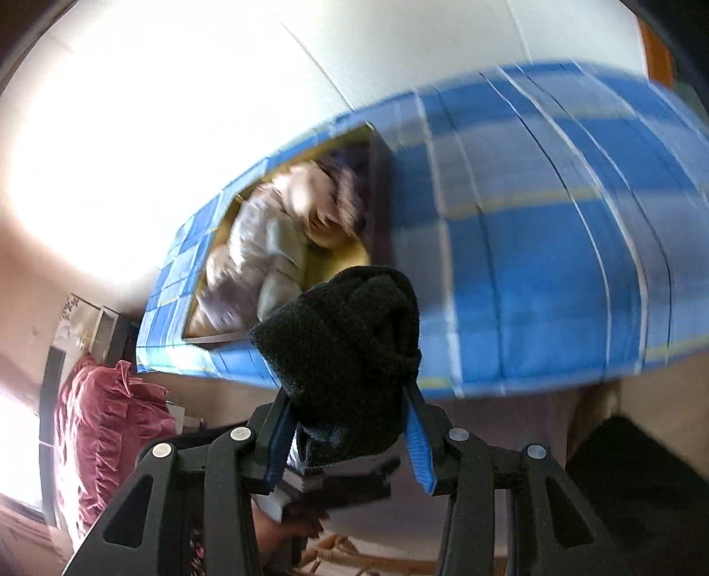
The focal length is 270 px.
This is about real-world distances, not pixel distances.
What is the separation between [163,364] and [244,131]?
0.603 meters

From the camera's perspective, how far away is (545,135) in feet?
0.730

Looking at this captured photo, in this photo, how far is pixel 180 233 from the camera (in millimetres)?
815

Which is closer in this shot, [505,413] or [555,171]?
[555,171]

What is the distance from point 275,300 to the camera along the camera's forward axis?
28.0 cm

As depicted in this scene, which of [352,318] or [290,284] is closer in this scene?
[352,318]

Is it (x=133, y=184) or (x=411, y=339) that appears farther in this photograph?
(x=133, y=184)

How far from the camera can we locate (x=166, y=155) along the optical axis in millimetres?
569

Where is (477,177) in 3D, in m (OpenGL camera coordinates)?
(0.140, 0.142, -0.256)

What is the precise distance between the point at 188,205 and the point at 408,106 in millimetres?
759

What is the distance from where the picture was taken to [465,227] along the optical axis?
24.2 centimetres

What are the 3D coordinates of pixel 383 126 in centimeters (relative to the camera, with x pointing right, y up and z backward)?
(5.5, 31.5, -40.5)

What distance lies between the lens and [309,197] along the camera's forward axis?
0.285 m

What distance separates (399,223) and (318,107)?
410 mm

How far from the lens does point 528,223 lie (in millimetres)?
204

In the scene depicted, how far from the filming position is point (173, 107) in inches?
17.07

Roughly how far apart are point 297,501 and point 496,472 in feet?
0.795

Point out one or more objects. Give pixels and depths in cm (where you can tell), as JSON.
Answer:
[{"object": "pink ruffled cloth", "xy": [107, 426]}, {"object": "blue checked box", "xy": [510, 248], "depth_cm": 20.7}]
